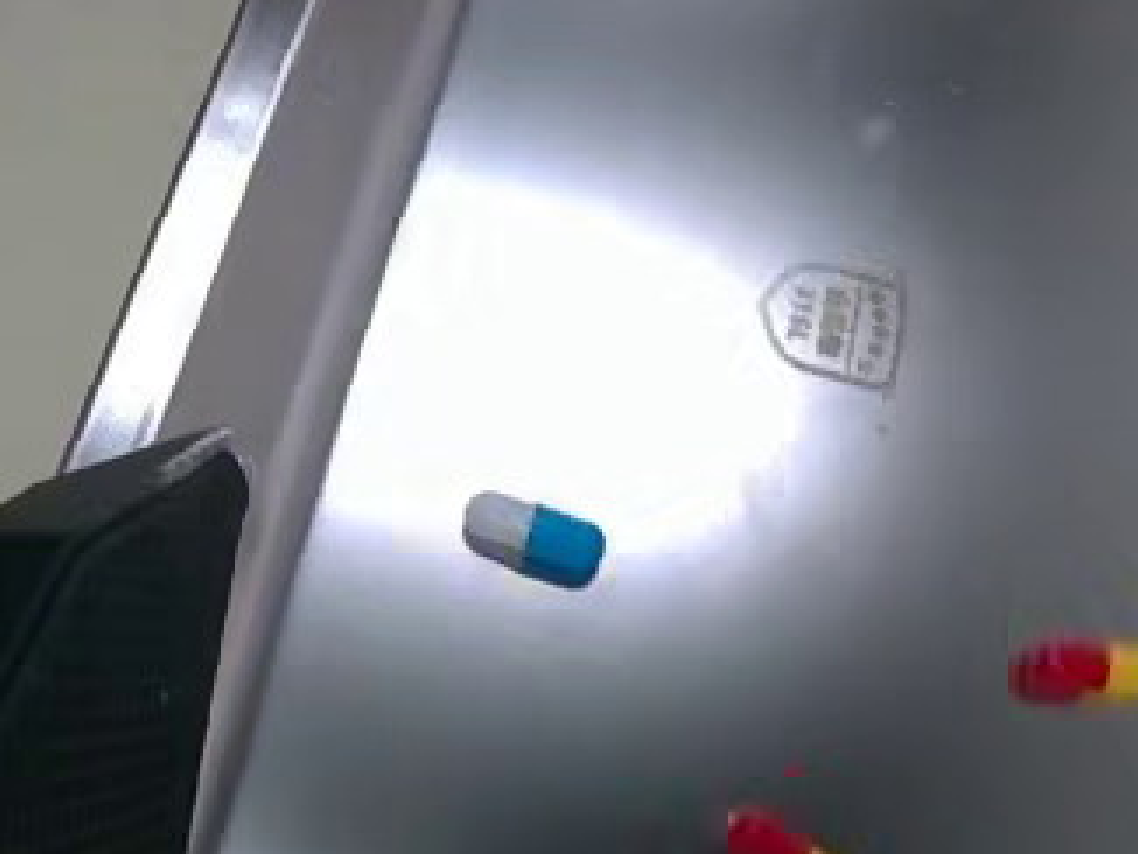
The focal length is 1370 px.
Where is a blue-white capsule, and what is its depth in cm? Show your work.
Location: (551, 544)
Opposite edges: (467, 514), (595, 562)
Apparent span = √((595 − 467)² + (562 − 514)²) = 137 px
True span ≈ 2.0 cm
Depth = focal length × true span / apparent span = 1370 × 2.0 / 137 = 20.0 cm
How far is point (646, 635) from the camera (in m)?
0.198
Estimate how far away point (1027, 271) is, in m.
0.230
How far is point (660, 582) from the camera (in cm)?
20.1
